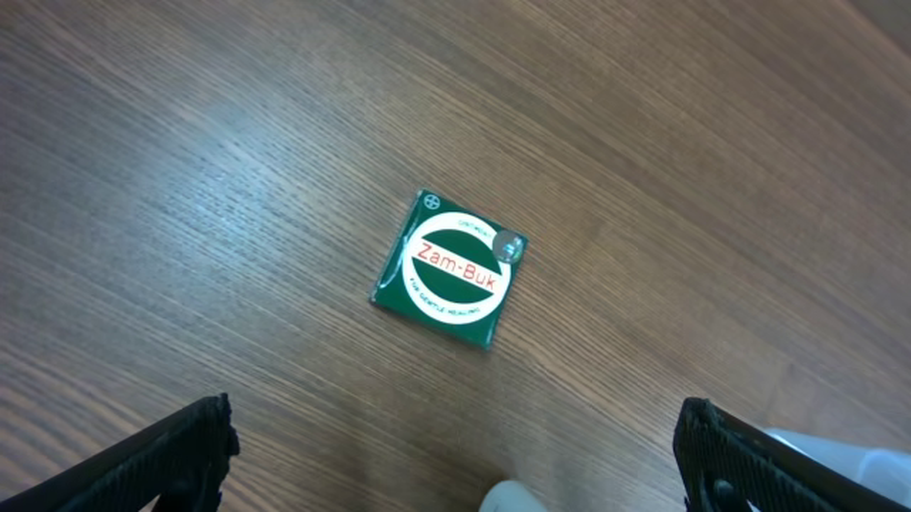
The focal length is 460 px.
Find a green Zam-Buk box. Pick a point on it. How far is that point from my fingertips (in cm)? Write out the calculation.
Where the fingertips would meet: pixel (452, 420), depth ~ 9.5 cm
Green Zam-Buk box: pixel (450, 269), depth ~ 22.9 cm
Forward = object depth - fingertip depth = 22.9 - 9.5 = 13.4 cm
Right of the fingertips ~ -0.2 cm
Down from the fingertips ~ -2.8 cm
Distance = sqrt(forward**2 + right**2 + down**2) = sqrt(13.4**2 + (-0.2)**2 + (-2.8)**2) = 13.7 cm
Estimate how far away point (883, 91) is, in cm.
36.0
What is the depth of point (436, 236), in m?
0.229
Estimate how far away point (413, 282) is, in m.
0.224
